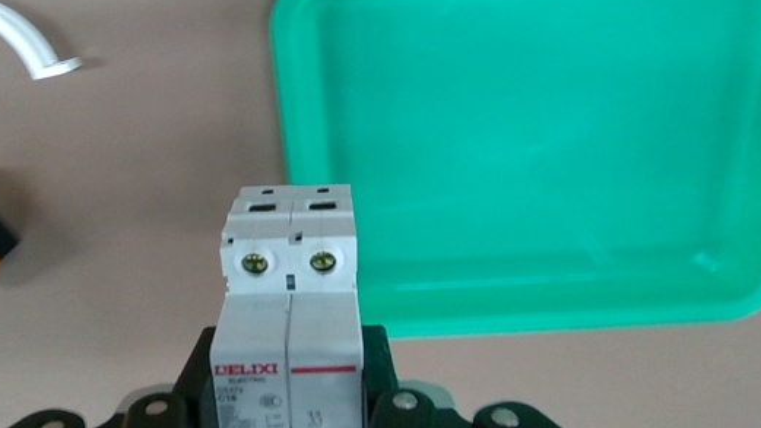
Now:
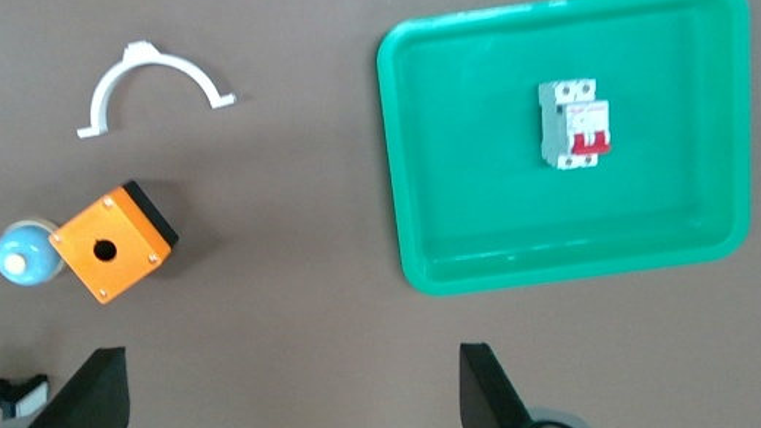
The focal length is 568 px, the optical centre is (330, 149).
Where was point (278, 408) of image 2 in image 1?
out of view
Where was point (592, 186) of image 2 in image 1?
[575, 209]
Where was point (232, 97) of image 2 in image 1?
[72, 60]
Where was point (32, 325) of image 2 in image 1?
out of view
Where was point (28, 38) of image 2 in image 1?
out of view
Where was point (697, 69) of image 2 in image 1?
[756, 58]
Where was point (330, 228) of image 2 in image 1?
[218, 241]
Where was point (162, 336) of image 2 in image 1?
[12, 352]
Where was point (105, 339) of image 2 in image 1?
out of view
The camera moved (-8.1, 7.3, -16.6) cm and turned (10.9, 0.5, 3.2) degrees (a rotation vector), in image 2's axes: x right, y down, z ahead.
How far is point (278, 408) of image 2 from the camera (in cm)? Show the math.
Same point in image 1: out of view, so can't triangulate
Depth ≈ 60.2 cm
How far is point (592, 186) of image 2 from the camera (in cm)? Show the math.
Same point in image 1: (575, 209)
Lens distortion: small
Without the rotation = (575, 209) rotated by (-10.9, -0.5, -3.2) degrees = (584, 307)
Shift in y = 307 - 186 = 121 px
Pixels from centre = 307 - 149 = 158 px
Depth = (focal length * move down - pixels from centre * move ahead) / shift = (568 * 7.3 - 158 * (-16.6)) / 121 = (4146.4 - (-2622.8)) / 121 = 6769.2 / 121 = 55.9 cm
